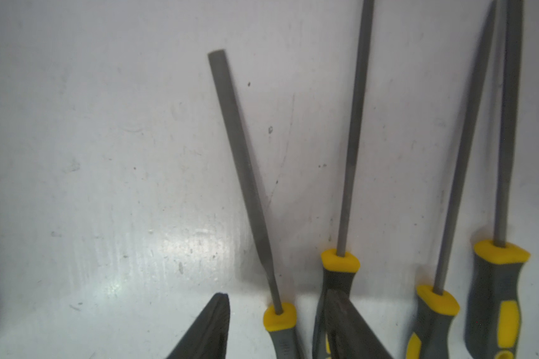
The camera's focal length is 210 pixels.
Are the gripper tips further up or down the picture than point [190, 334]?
Up.

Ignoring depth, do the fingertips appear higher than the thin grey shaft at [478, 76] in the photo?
No.

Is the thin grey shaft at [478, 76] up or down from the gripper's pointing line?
Up.

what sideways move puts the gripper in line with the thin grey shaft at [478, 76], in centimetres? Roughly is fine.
Right by 9 cm.

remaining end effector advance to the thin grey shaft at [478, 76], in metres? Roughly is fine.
0.03 m.

